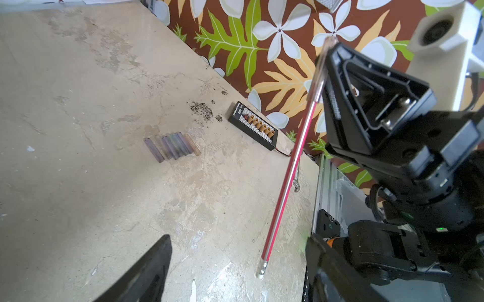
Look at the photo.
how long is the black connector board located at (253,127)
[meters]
It comes to about 0.142 meters.
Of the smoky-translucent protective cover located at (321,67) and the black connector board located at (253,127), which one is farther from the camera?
The black connector board is farther.
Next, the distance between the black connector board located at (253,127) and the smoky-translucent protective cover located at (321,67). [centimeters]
Approximately 30.9 centimeters.
